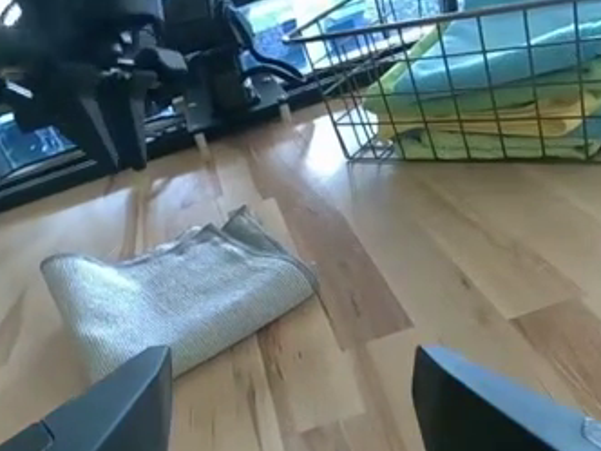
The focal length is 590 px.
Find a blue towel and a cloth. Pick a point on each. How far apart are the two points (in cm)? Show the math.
Blue towel: at (480, 57), depth ≈ 42.7 cm
Cloth: at (190, 296), depth ≈ 39.3 cm
Offset across the image ≈ 27.0 cm
Depth offset = 42.7 − 39.3 = 3.4 cm
Total distance = √(offset across the image² + depth offset²) = √(27.0² + 3.4²) = 27.2 cm
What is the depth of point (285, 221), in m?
0.487
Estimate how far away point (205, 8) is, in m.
0.642
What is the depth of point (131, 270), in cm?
44.0
